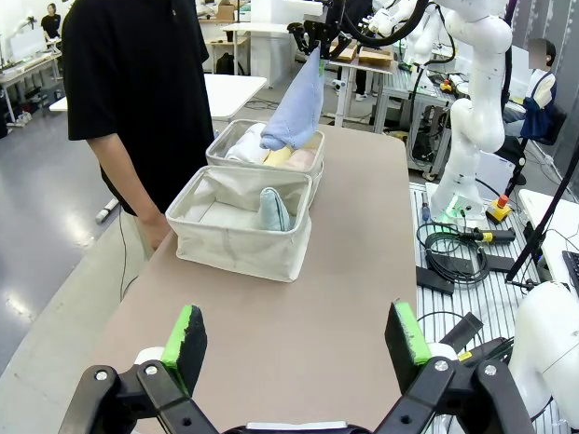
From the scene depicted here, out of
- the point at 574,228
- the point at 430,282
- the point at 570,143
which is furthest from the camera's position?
the point at 570,143

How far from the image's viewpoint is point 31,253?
1818mm

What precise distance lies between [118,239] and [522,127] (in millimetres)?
2870

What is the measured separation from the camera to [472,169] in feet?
3.312

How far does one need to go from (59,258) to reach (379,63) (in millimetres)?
2515

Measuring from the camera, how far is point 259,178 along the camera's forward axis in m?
0.796

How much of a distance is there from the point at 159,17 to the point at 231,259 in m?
0.574

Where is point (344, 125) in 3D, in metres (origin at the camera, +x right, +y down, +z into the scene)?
(0.617, -1.031, 3.668)

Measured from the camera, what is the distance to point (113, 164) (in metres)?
0.716

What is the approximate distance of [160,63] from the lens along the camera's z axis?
2.264 feet

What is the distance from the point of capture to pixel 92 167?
8.508 ft

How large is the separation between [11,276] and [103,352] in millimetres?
1853

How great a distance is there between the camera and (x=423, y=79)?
2373mm

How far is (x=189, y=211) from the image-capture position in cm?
79.7

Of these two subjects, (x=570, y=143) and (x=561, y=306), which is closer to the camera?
(x=561, y=306)

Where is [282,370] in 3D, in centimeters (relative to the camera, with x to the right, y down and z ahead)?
(-1.1, 26.7, 54.8)

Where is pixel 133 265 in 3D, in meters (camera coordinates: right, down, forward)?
(-0.902, 0.282, 1.804)

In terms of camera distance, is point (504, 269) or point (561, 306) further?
point (504, 269)

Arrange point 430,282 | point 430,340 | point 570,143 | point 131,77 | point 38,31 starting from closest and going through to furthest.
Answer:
1. point 131,77
2. point 430,340
3. point 430,282
4. point 570,143
5. point 38,31

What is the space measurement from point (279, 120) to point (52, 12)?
5.354 meters

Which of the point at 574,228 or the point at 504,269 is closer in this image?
the point at 504,269

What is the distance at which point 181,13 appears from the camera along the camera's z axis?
683 millimetres

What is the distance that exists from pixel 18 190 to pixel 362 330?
3131mm
